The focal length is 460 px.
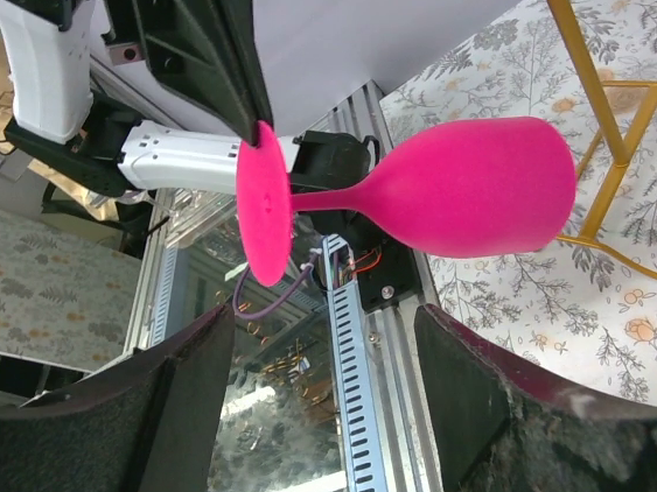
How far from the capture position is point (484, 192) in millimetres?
226

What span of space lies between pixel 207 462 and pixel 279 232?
0.09 meters

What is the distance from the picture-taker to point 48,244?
218.5 centimetres

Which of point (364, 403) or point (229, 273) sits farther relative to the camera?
point (229, 273)

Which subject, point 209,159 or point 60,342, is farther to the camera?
point 60,342

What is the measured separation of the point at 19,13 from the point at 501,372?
387mm

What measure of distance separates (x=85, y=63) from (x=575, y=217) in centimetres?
45.0

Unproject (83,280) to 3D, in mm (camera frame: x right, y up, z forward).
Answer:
(-1196, -168, 2208)

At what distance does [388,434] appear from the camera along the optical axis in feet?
1.37

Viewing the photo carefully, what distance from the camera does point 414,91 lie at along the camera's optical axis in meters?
0.65

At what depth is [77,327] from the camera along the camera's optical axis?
204.4 cm

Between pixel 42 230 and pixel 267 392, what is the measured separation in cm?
214.8

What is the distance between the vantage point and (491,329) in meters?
0.41

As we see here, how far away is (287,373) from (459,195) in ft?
1.23

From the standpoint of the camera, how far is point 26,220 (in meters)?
2.17

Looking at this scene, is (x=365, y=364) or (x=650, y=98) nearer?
(x=650, y=98)

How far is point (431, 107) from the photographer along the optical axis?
0.61m

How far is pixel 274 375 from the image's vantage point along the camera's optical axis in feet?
1.80

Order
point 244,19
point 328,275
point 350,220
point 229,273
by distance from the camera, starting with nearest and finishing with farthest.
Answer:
1. point 244,19
2. point 350,220
3. point 328,275
4. point 229,273

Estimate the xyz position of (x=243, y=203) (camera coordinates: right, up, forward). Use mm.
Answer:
(-43, 21, 229)

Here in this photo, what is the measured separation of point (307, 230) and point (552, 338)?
0.36 m

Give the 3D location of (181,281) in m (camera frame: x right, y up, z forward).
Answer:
(-0.267, -0.065, 0.828)

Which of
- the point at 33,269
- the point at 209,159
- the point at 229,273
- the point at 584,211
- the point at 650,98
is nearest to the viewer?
the point at 650,98
